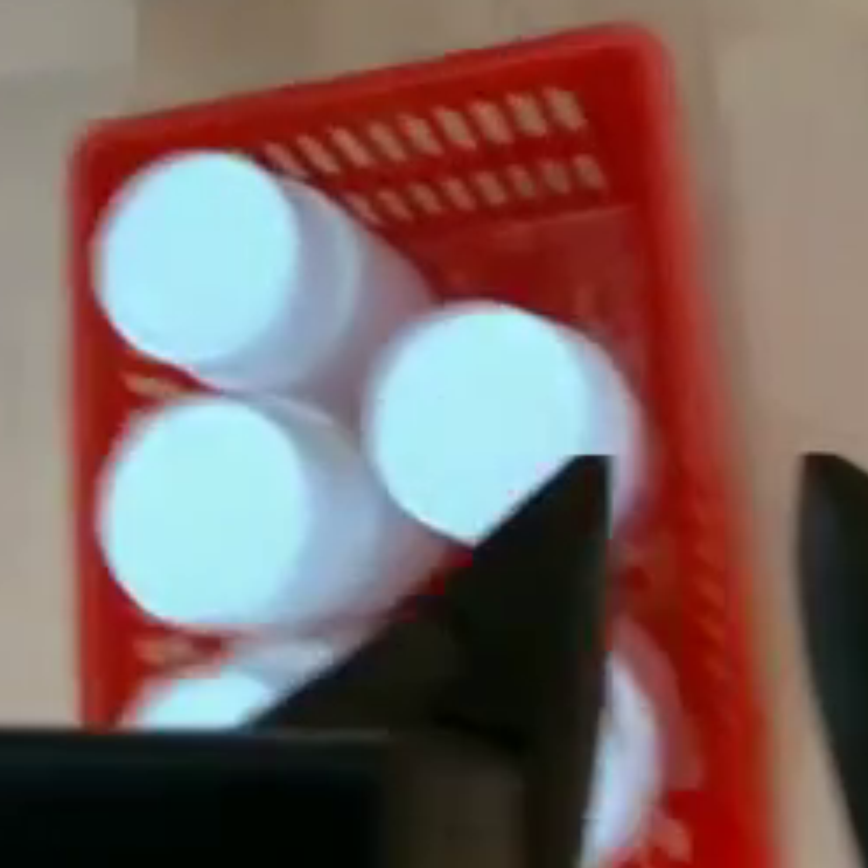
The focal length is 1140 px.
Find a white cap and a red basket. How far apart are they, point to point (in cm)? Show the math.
White cap: pixel (257, 533), depth: about 17.1 cm
Red basket: pixel (498, 155), depth: about 22.5 cm
Offset across the image: about 7.3 cm
Depth offset = 22.5 - 17.1 = 5.4 cm
Distance = sqrt(offset across the image^2 + depth offset^2) = sqrt(7.3^2 + 5.4^2) = 9.1 cm
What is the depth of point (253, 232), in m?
0.183
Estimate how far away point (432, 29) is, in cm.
26.3
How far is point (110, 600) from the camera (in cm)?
18.8
